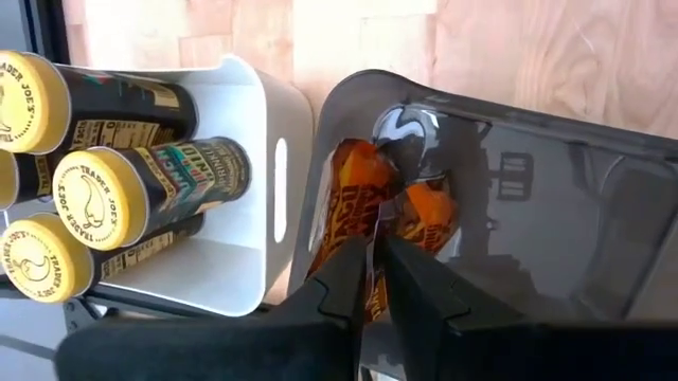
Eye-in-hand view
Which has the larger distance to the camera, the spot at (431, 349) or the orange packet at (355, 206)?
the orange packet at (355, 206)
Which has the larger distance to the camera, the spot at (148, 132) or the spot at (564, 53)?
the spot at (148, 132)
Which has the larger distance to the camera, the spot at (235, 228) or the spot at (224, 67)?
the spot at (235, 228)
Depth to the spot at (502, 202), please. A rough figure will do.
about 21 centimeters
